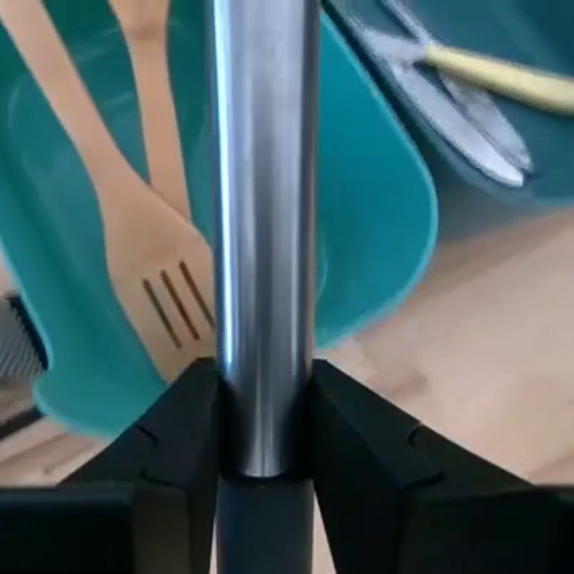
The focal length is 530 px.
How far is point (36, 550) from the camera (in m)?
0.04
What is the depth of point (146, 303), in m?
0.30
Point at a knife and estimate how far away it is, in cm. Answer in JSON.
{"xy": [471, 97], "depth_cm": 34.7}
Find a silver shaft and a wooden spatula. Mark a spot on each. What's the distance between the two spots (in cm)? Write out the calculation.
Silver shaft: at (265, 29), depth: about 8.1 cm
Wooden spatula: at (157, 251), depth: about 29.2 cm
Gap across the image: about 4.3 cm
Depth gap = 29.2 - 8.1 = 21.1 cm
Distance = sqrt(gap across the image^2 + depth gap^2) = sqrt(4.3^2 + 21.1^2) = 21.5 cm
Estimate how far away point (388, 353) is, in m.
0.32
